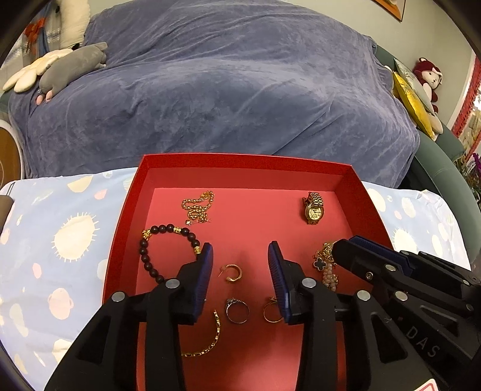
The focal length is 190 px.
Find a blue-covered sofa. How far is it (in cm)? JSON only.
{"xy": [225, 84], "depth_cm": 50.7}
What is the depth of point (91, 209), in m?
0.167
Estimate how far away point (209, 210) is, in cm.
19.4
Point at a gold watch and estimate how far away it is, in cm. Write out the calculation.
Location: (313, 208)
Opposite edges: (312, 191), (315, 224)
Span in the image = √((315 − 312)² + (224 − 191)²) = 33 px
True span ≈ 3.6 cm
Depth = focal length × true span ÷ span in the image = 190 × 3.6 ÷ 33 = 20.7 cm
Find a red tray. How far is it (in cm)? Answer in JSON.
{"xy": [243, 166], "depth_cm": 19.2}
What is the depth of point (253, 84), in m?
0.520
